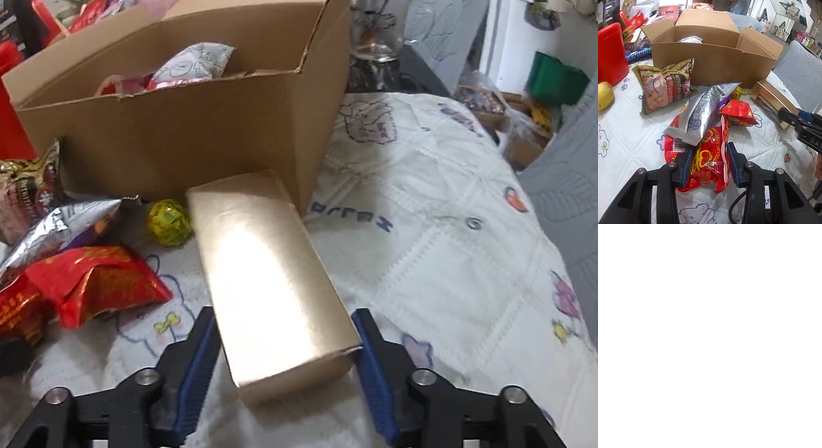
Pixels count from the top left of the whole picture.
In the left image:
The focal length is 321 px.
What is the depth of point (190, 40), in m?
0.333
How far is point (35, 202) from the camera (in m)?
0.169
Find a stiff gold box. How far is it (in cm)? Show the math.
Position in the image: (266, 275)
Edge pixels: (211, 301), (322, 264)
Span in pixels = √((322 - 211)² + (301 - 264)²) = 117 px
True span ≈ 4.3 cm
Depth = focal length · true span / span in pixels = 321 · 4.3 / 117 = 11.8 cm
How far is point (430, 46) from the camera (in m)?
0.417
